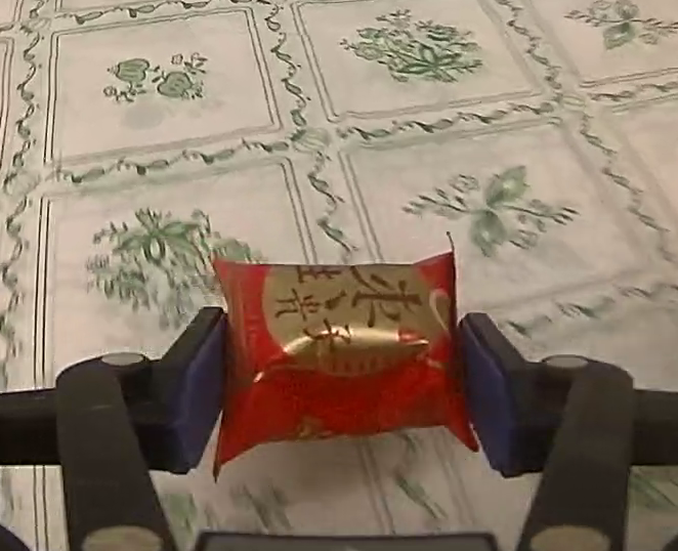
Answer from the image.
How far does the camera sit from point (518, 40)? 29.9cm
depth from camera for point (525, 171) 25.3cm
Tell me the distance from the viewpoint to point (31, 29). 29.8cm
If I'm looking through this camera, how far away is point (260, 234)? 23.4cm
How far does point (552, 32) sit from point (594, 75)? 3.1cm
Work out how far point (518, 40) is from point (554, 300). 13.2cm
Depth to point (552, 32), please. 30.4cm
